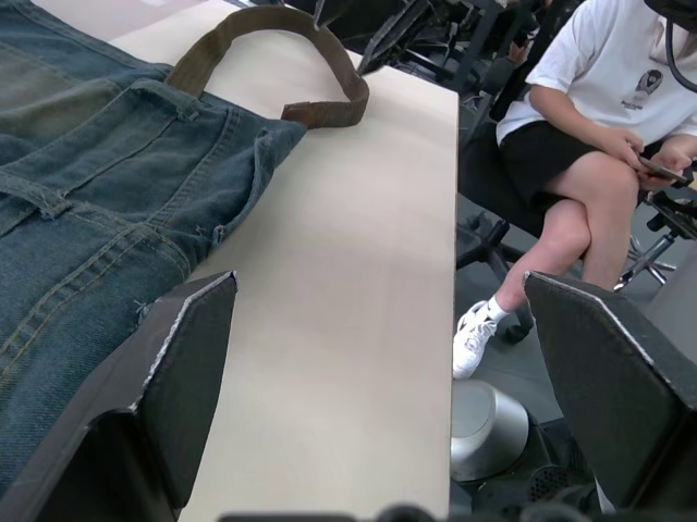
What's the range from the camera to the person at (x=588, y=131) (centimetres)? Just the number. 97.9
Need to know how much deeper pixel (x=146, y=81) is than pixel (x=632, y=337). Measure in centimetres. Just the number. 27.5
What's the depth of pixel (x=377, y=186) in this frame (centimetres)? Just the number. 40.7
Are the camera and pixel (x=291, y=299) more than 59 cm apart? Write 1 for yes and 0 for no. 0
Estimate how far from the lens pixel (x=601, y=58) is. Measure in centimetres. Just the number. 97.2
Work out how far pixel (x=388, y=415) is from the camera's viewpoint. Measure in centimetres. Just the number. 23.3
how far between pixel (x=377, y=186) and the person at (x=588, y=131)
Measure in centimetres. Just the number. 81.3
